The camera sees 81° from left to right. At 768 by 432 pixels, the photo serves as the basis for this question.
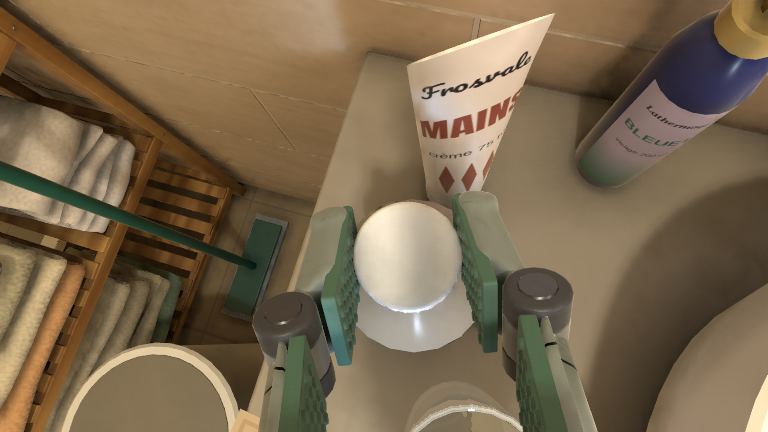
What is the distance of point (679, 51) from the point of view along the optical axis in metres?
0.201

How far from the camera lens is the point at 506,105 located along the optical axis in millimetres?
208

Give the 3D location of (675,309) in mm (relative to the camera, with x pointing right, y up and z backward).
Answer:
(199, -64, -307)

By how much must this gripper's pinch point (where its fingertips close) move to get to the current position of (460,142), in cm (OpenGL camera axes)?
(3.1, 4.9, -8.8)

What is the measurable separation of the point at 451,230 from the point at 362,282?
30mm

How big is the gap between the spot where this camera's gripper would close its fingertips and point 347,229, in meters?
0.020

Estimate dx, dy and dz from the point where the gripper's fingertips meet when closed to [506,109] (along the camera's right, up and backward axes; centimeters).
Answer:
(5.1, 6.3, -7.6)

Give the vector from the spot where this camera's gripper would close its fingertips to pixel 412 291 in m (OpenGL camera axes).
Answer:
(0.001, -0.009, 0.006)

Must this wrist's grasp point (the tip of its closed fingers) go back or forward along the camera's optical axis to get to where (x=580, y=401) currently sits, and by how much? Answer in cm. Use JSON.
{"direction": "back", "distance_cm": 5.3}

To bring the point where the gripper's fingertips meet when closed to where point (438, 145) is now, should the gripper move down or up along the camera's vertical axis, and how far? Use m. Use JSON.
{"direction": "up", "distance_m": 0.048}

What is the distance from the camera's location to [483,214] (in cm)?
12.7

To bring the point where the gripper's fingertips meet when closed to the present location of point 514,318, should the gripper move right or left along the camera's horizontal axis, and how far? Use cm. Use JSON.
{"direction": "right", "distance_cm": 2.1}

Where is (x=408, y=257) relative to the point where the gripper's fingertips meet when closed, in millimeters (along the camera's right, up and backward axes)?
(0, 0, 4)

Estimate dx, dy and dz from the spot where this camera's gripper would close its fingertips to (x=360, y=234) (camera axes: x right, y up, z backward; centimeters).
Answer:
(-1.4, 0.7, 0.1)

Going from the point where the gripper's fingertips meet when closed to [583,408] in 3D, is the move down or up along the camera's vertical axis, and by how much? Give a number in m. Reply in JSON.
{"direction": "down", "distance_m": 0.023}

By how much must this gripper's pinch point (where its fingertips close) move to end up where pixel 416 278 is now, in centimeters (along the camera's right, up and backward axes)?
(0.2, -0.6, 0.5)

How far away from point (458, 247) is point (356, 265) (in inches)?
1.20

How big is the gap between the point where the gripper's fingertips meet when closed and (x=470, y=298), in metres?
0.022

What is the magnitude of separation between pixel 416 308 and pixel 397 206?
0.101ft

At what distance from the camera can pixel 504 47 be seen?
0.554ft
